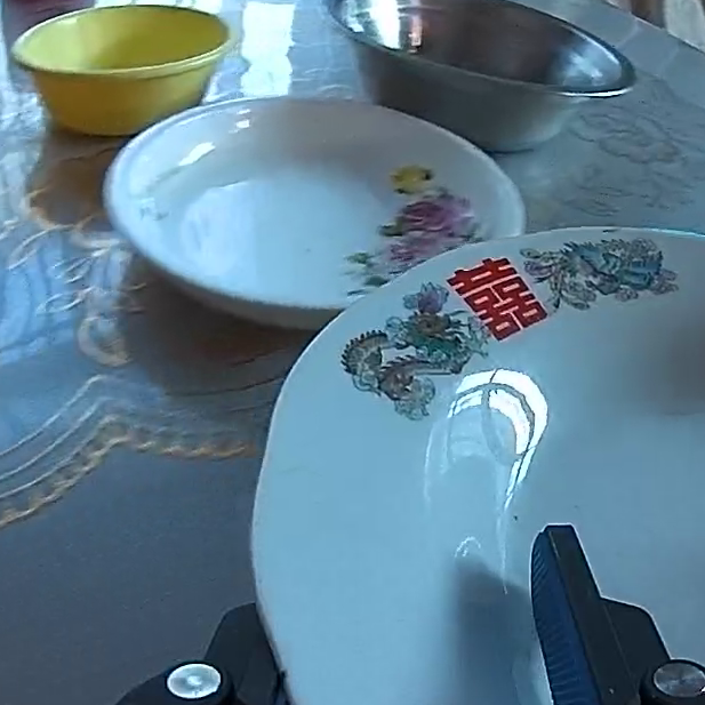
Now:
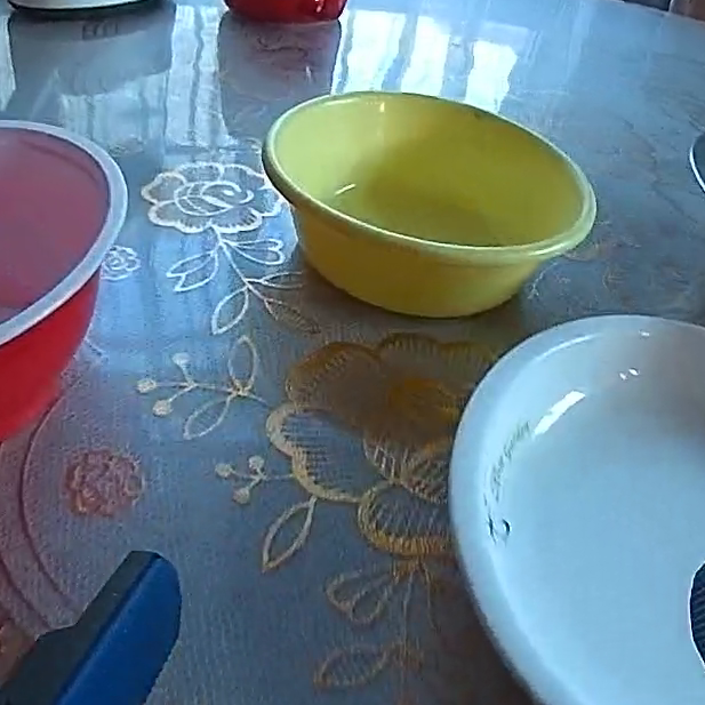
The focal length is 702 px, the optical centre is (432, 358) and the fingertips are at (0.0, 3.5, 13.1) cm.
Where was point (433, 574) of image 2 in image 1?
[121, 253]
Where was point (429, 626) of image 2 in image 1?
[117, 277]
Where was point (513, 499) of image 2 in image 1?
[168, 203]
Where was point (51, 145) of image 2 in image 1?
out of view
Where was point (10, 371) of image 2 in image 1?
out of view
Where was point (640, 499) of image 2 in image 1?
[270, 197]
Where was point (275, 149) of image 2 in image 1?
[21, 49]
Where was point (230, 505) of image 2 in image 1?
out of view
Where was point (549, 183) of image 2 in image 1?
[212, 36]
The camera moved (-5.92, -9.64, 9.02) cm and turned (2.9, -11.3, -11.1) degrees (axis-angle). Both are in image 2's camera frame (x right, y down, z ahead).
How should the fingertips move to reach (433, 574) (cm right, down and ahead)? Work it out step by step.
In image 1: (121, 253)
Lens distortion: too large to triangulate
Depth ≈ 16.8 cm
Right of the camera ≈ 0.0 cm
Down from the camera ≈ 5.4 cm
Offset = (right, down, depth) - fingertips = (0.0, 5.4, 16.8) - (0.0, 3.5, 13.1) = (0.0, 1.9, 3.7) cm
Is that point where the fingertips would close? no
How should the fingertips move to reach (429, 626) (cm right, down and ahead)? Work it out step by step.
In image 1: (117, 277)
Lens distortion: too large to triangulate
Depth ≈ 15.7 cm
Right of the camera ≈ -0.1 cm
Down from the camera ≈ 6.3 cm
Offset = (right, down, depth) - fingertips = (-0.1, 6.3, 15.7) - (0.0, 3.5, 13.1) = (-0.1, 2.8, 2.6) cm
Is that point where the fingertips would close? no
